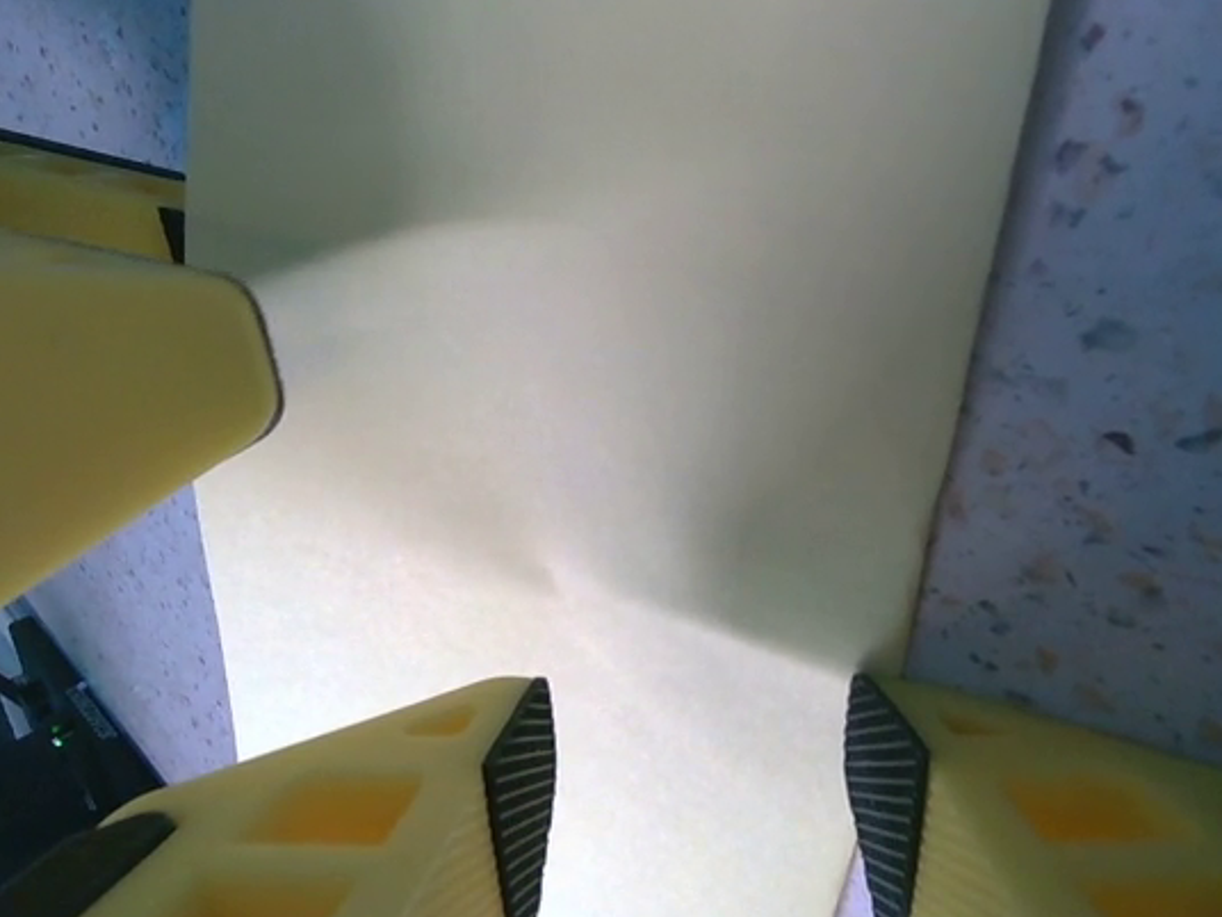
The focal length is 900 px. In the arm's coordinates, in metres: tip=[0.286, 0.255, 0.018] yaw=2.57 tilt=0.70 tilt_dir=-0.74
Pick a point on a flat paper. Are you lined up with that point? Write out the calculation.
Flat paper: at (621, 176)
Going straight down, the gripper lands at: (763, 671)
Gap right in the image ≈ -0.017 m
Gap up in the image ≈ 0.054 m
Image right, in the arm's axes = (cos(yaw), sin(yaw)) = (cos(2.57), sin(2.57)) = (-0.841, 0.541)
Image up, in the arm's axes = (-sin(yaw), cos(yaw)) = (-0.541, -0.841)
Move = gap right * image right + gap up * image up = -0.017 * (-0.841, 0.541) + 0.054 * (-0.541, -0.841) = (-0.015, -0.055) m
New position = tip + move = (0.286, 0.255) + (-0.015, -0.055) = (0.271, 0.200) m
Distance to move = sqrt((-0.015)^2 + (-0.055)^2) = 0.057 m
Lined up (within 0.02 m)? 0.057 >= 0.02, so no
